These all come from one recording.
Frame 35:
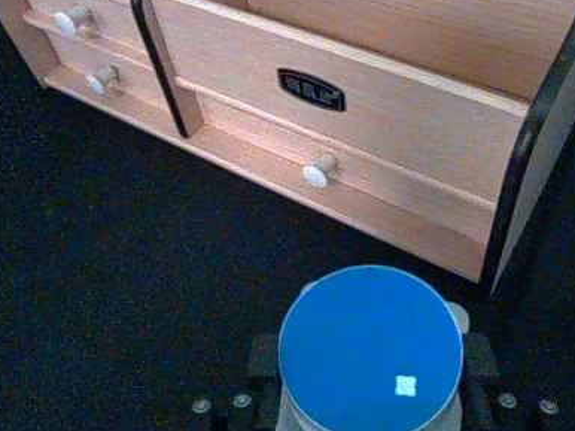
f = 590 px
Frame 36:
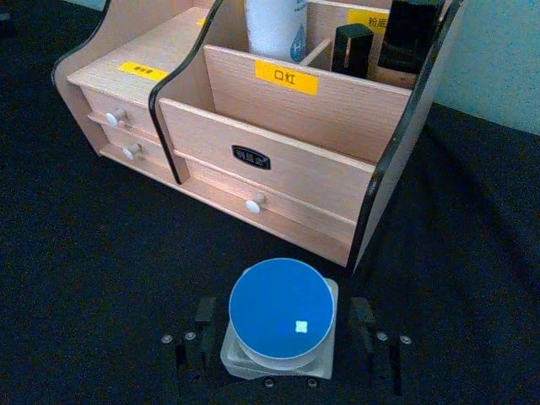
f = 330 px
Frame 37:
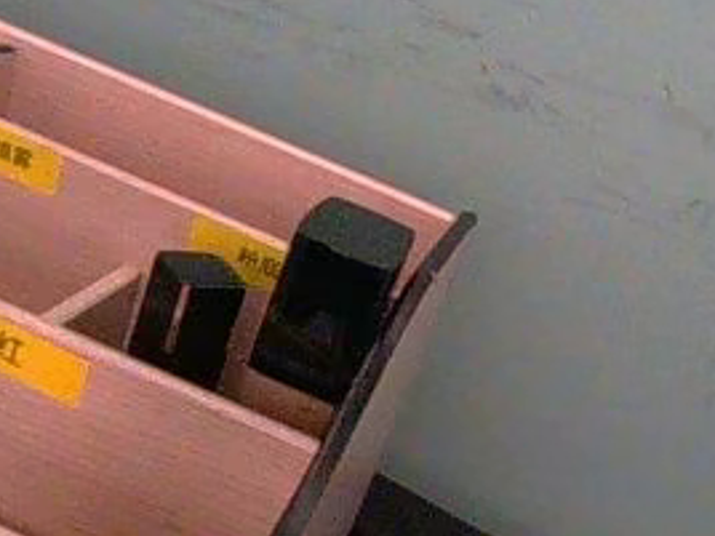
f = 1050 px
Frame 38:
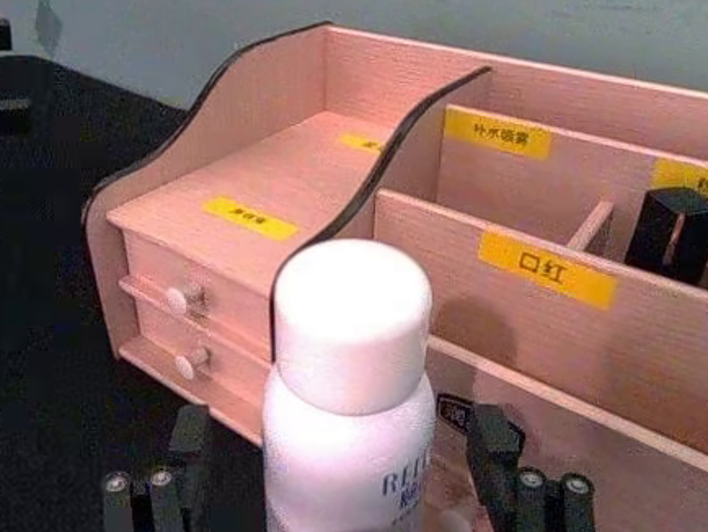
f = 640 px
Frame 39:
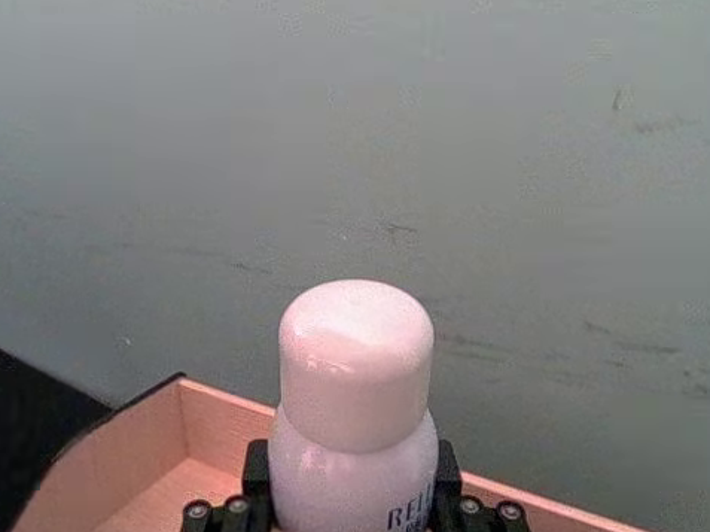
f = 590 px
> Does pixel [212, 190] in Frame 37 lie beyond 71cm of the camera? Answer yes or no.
no
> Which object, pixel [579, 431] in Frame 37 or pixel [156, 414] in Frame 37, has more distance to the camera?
Farther: pixel [579, 431] in Frame 37
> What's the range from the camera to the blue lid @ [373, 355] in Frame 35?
Roughly 14.4cm.
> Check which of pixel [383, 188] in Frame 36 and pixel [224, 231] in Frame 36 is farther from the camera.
Pixel [224, 231] in Frame 36 is deeper.
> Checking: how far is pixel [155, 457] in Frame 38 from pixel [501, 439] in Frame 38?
Somewhere around 18.1cm.
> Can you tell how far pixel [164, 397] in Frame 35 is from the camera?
Pixel [164, 397] in Frame 35 sits about 23.2cm away.
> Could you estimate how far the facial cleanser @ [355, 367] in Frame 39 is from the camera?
The depth is 11.5cm.
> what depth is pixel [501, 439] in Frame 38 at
It's 15.2cm away.
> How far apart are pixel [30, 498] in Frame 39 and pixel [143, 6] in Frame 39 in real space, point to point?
Best guess: 30.2cm.
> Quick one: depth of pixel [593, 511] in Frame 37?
I'd estimate 42.7cm.
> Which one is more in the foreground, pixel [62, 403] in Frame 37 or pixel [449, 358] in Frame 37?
Pixel [62, 403] in Frame 37.
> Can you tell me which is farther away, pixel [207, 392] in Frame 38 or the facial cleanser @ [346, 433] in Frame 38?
Pixel [207, 392] in Frame 38, by depth.
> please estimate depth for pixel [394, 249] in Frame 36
Estimated at 24.7cm.
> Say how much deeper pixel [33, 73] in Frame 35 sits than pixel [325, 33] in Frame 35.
Looks like 6.4cm.
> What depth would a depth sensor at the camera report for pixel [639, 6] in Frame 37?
It's 37.1cm away.
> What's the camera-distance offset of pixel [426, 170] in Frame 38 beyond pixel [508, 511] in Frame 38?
Around 16.5cm, I think.
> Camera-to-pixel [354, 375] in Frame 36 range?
About 19.7cm.
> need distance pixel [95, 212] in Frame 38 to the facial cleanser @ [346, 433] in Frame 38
Approximately 19.1cm.
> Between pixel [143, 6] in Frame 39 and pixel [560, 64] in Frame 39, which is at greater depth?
pixel [143, 6] in Frame 39
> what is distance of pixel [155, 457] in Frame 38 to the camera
About 28.1cm.
